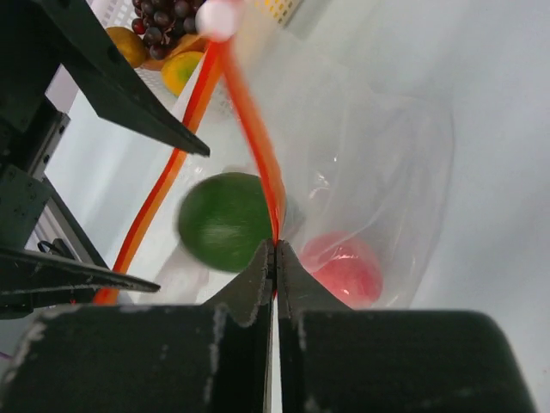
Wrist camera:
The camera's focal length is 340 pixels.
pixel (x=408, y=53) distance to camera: 33.4 centimetres
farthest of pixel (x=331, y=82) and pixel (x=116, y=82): pixel (x=331, y=82)
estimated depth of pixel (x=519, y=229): 27.0 centimetres
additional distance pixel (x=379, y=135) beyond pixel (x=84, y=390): 31.0 centimetres
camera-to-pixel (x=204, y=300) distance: 43.8 centimetres
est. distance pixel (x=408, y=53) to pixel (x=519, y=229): 19.5 centimetres
